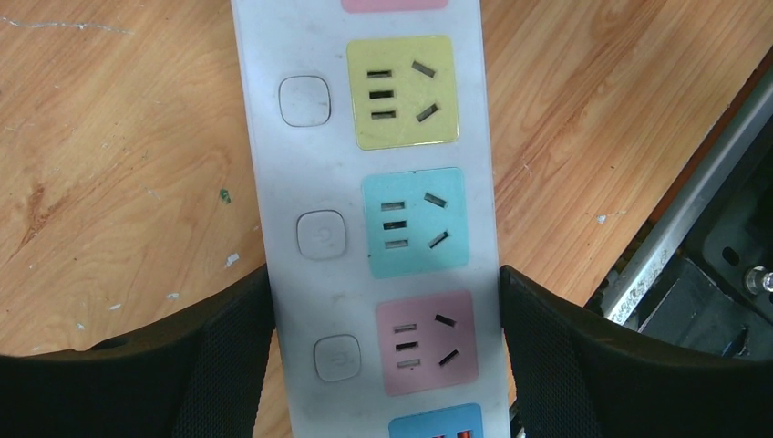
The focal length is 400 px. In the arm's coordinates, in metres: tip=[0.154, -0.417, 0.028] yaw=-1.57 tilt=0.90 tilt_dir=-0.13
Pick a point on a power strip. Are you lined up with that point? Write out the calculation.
Power strip: pixel (363, 70)
Going straight down, the gripper lands at: (391, 272)
Offset right in the image ~ -0.014 m
Offset up in the image ~ 0.066 m
Image right, in the arm's axes = (cos(yaw), sin(yaw)) = (cos(-1.57), sin(-1.57)) = (0.001, -1.000)
Image up, in the arm's axes = (-sin(yaw), cos(yaw)) = (1.000, 0.001)
Move = offset right * image right + offset up * image up = -0.014 * (0.001, -1.000) + 0.066 * (1.000, 0.001) = (0.066, 0.014) m
New position = tip + move = (0.154, -0.417) + (0.066, 0.014) = (0.220, -0.403) m
Length of the move = sqrt(0.066**2 + 0.014**2) = 0.067 m
Lined up (within 0.02 m)? 0.067 >= 0.02, so no
